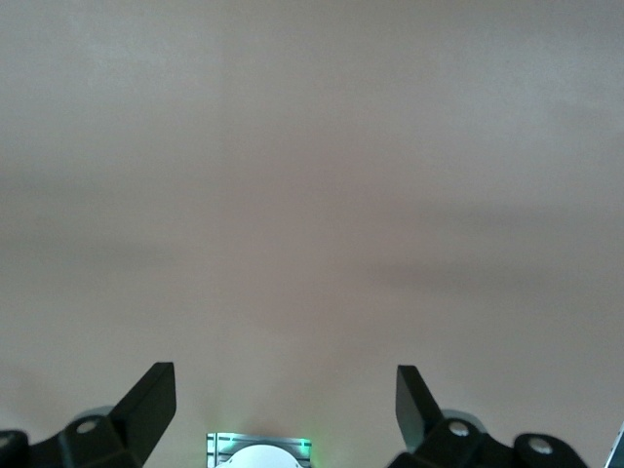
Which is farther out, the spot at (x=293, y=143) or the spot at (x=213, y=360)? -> the spot at (x=213, y=360)
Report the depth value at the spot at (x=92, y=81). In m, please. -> approx. 0.510 m
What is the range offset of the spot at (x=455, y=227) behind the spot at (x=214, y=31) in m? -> approx. 0.085 m
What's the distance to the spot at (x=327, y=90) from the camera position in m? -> approx. 0.515 m
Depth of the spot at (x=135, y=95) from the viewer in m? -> approx. 0.516 m
